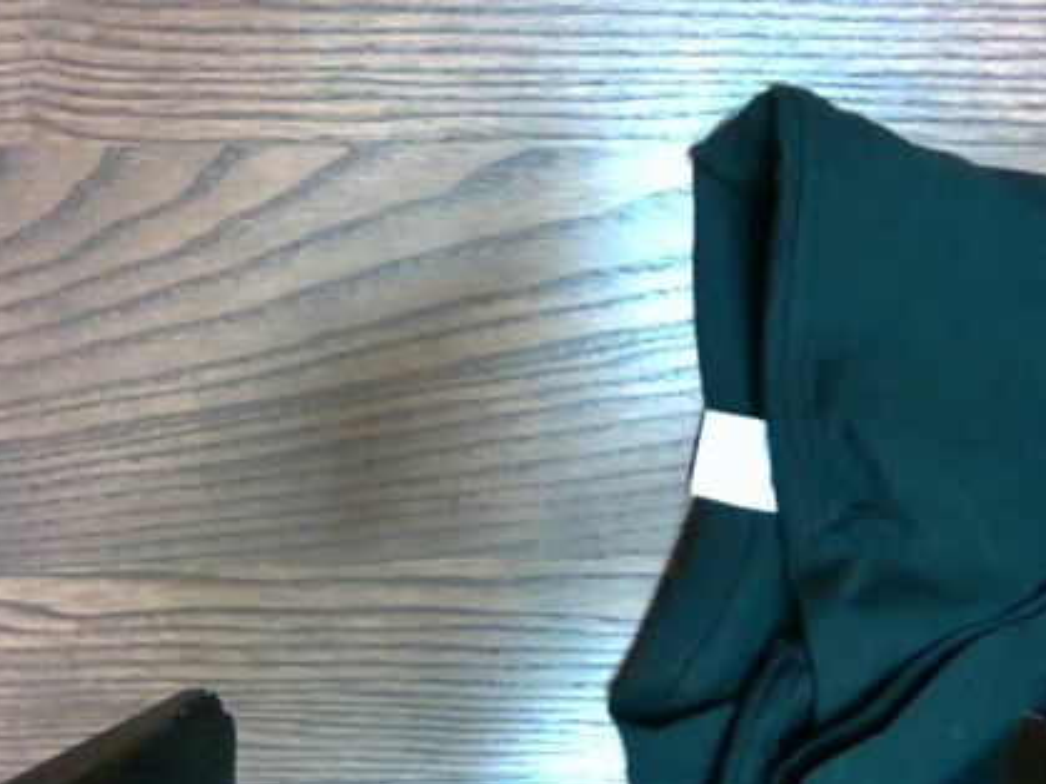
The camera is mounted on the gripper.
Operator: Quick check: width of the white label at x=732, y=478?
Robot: around 2.2 cm
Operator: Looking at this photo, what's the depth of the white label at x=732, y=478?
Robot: around 24.4 cm
